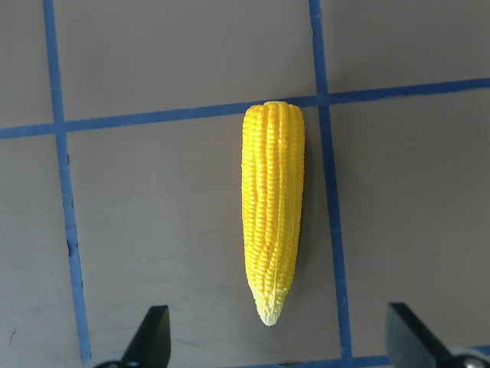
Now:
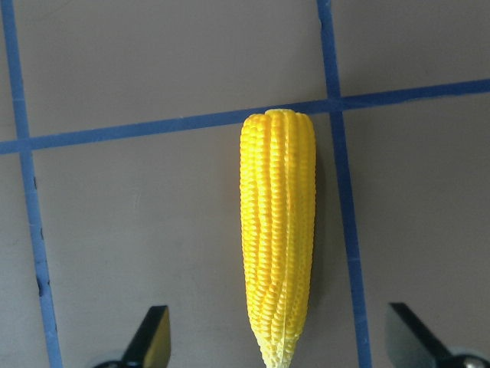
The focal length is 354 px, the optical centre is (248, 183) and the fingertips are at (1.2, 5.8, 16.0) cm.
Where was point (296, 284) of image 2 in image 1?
[286, 245]
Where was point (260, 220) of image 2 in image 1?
[257, 191]
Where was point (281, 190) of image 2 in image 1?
[275, 167]
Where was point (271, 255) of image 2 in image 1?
[266, 220]
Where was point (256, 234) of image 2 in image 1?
[253, 203]
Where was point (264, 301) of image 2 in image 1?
[259, 259]
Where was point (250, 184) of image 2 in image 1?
[250, 162]
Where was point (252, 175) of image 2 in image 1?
[251, 154]
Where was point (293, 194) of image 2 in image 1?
[285, 170]
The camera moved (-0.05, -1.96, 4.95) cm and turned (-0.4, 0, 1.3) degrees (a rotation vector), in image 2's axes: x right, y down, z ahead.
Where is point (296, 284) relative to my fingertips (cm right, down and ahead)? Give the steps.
Same point in image 1: (286, 245)
Lens distortion: small
Without the rotation = (286, 245) rotated by (0.4, 0, -1.3) degrees = (287, 242)
Shift in y = 242 − 284 = -42 px
Pixels from centre = 242 − 183 = 59 px
Depth = (focal length × move down − pixels from centre × move ahead) ÷ shift = (354 × (-1.96) − 59 × 4.95) ÷ (-42) = (-693.84 − 292.05) ÷ (-42) = -985.89 ÷ (-42) = 23.5 cm
Right of the camera = (x − centre x) × depth ÷ focal length = (296 − 248) × 23.5 ÷ 354 = 3.2 cm
Down from the camera = (y − centre y) × depth ÷ focal length = (284 − 183) × 23.5 ÷ 354 = 6.7 cm
From the fingertips = (right, down, depth) − fingertips = (3.2, 6.7, 23.5) − (1.2, 5.8, 16.0) = (2.0, 0.9, 7.5) cm
Between the fingers? no
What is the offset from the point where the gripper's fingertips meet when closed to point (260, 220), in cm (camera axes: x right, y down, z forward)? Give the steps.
Same point in image 1: (257, 191)
Lens distortion: small
Without the rotation = (257, 191) rotated by (0.4, 0, -1.3) degrees = (257, 188)
Shift in y = 188 − 220 = -32 px
Pixels from centre = 188 − 183 = 5 px
Depth = (focal length × move down − pixels from centre × move ahead) ÷ shift = (354 × (-1.96) − 5 × 4.95) ÷ (-32) = (-693.84 − 24.75) ÷ (-32) = -718.59 ÷ (-32) = 22.5 cm
Right of the camera = (x − centre x) × depth ÷ focal length = (260 − 248) × 22.5 ÷ 354 = 0.8 cm
Down from the camera = (y − centre y) × depth ÷ focal length = (220 − 183) × 22.5 ÷ 354 = 2.4 cm
From the fingertips = (right, down, depth) − fingertips = (0.8, 2.4, 22.5) − (1.2, 5.8, 16.0) = (-0.4, -3.4, 6.5) cm
Between the fingers? no
